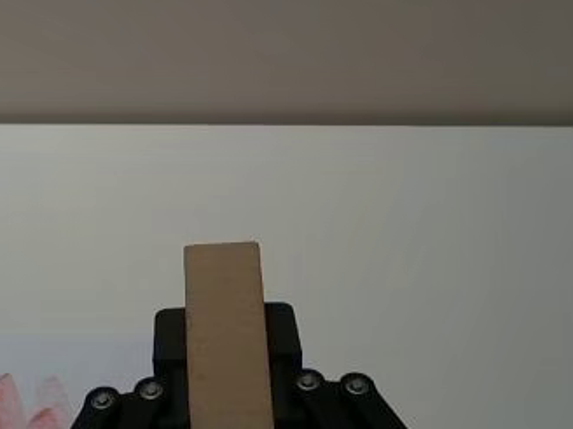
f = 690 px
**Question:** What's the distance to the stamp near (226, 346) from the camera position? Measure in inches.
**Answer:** ~6 inches

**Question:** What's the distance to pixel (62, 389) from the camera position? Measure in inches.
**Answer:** ~13 inches

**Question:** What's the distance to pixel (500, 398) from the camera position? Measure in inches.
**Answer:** ~12 inches

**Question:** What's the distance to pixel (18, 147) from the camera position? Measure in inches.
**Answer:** ~16 inches

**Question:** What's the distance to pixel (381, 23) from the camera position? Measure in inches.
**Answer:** ~14 inches

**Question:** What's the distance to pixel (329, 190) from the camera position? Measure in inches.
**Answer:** ~15 inches

